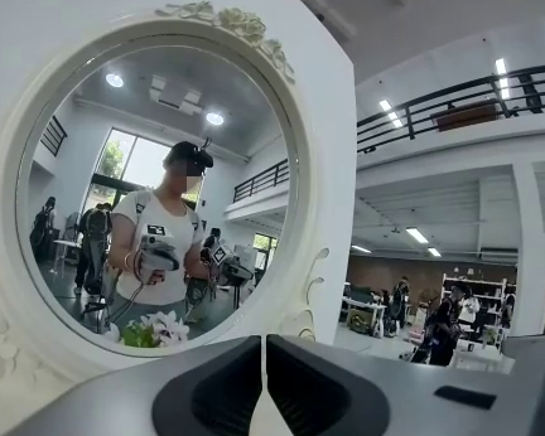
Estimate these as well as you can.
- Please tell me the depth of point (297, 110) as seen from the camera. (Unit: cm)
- Approx. 36.2 cm
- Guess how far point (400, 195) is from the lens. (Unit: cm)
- Approx. 281.1 cm
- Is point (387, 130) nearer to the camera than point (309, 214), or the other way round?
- Point (309, 214)
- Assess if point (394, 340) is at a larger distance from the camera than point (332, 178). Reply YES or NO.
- YES
